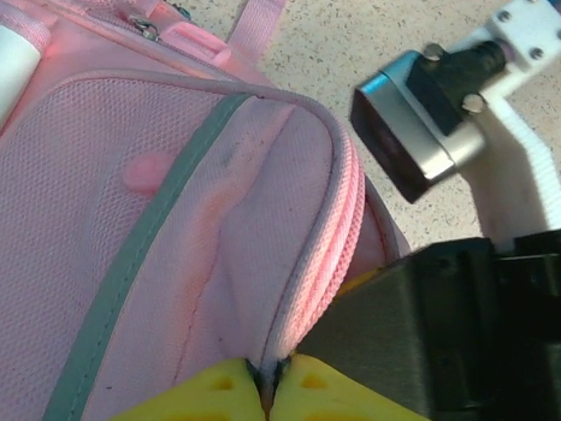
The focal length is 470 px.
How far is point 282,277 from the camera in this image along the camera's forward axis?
0.096 metres

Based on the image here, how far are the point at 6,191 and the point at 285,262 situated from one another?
0.123 m

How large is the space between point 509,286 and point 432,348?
25 mm

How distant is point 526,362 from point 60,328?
13.5 centimetres

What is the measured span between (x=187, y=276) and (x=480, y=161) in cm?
9.4

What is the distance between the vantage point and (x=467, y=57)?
0.135 metres

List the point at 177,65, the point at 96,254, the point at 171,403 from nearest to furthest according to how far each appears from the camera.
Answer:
the point at 171,403 → the point at 96,254 → the point at 177,65

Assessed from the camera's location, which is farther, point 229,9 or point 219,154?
point 229,9

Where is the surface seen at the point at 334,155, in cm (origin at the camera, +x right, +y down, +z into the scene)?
(1.2, -1.3, 10.8)

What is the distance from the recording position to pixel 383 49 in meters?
0.392

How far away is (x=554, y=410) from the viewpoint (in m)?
0.097

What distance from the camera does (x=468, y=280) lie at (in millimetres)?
125

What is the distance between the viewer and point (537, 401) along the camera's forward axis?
10.3cm

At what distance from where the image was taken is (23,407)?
0.142 m

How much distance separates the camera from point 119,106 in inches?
6.78

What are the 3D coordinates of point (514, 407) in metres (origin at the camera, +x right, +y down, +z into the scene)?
(0.056, 0.047, 0.113)

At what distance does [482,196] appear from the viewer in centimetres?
14.8

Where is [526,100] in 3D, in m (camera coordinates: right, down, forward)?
(0.232, -0.104, 0.448)

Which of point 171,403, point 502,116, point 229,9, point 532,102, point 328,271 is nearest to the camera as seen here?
point 171,403

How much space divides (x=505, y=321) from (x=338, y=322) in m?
0.043

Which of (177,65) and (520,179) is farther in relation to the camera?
(177,65)

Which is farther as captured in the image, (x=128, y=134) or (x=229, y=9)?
(x=229, y=9)

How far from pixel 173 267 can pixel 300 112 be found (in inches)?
2.21
